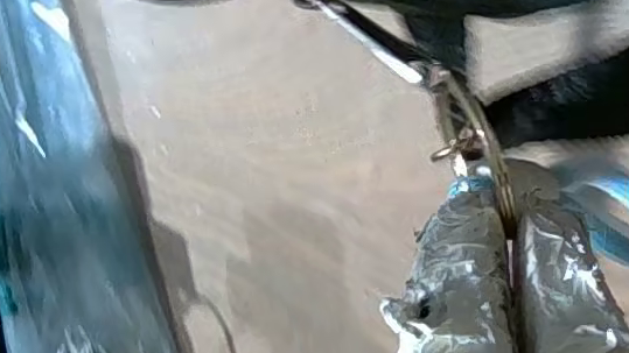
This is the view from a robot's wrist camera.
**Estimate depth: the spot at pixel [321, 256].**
44.4cm

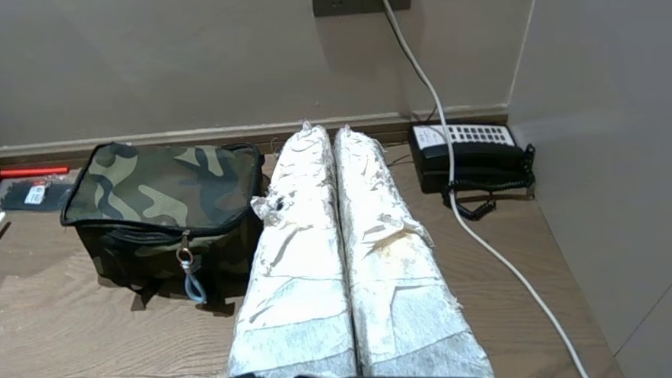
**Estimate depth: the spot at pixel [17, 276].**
88.7cm

